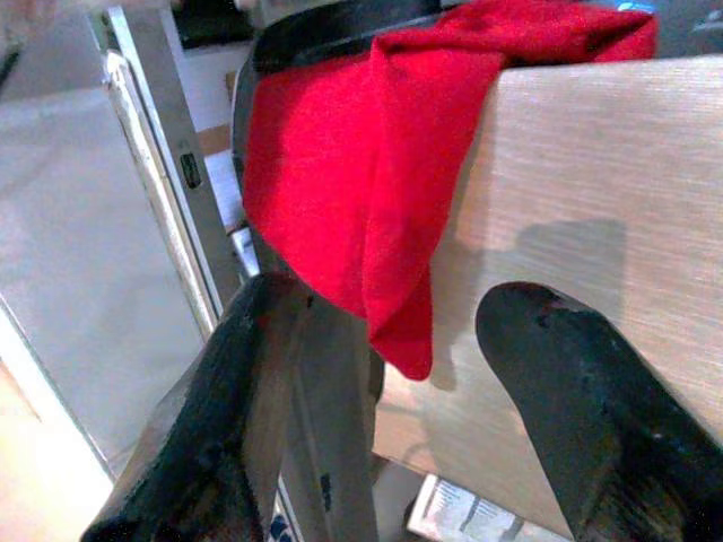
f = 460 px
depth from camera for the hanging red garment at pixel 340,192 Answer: 25.1 centimeters
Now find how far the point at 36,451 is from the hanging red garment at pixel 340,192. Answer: 36.2 centimeters
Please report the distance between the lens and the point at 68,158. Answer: 31.5 centimeters
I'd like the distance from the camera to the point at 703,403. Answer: 18.4 centimeters
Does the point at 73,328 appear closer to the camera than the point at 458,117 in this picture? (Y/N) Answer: N
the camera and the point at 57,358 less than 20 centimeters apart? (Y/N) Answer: N
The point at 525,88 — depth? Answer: 19.1 centimeters
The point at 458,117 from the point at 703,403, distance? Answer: 15.7 centimeters
